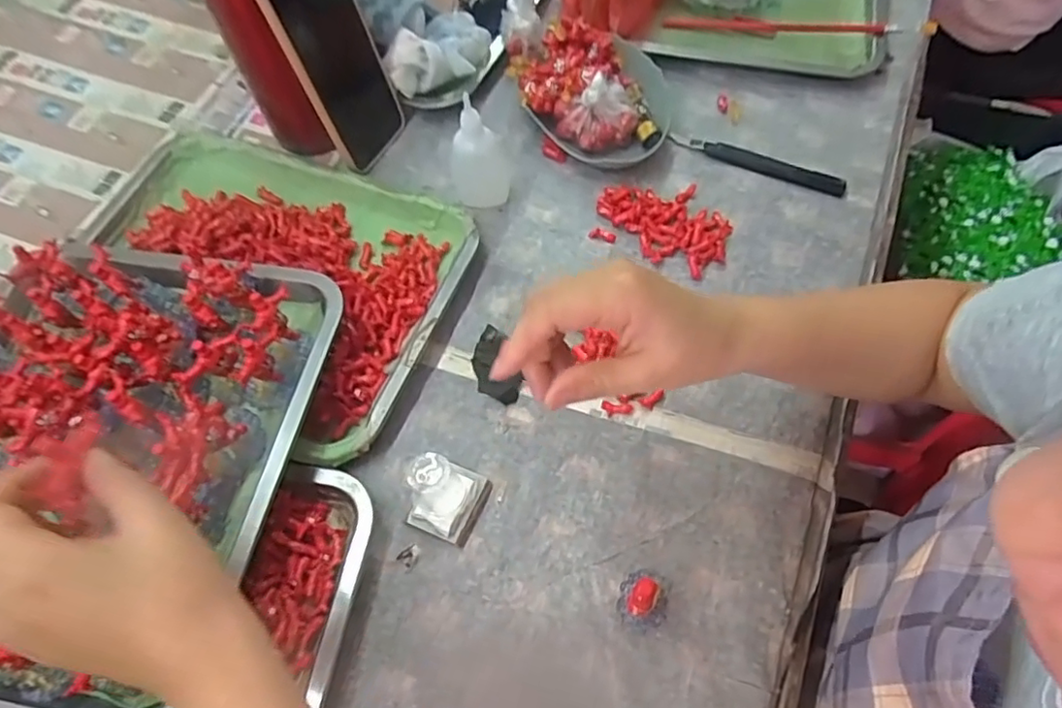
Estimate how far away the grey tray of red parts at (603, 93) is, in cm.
53.1
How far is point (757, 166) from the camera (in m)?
0.53
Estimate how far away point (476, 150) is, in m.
0.46
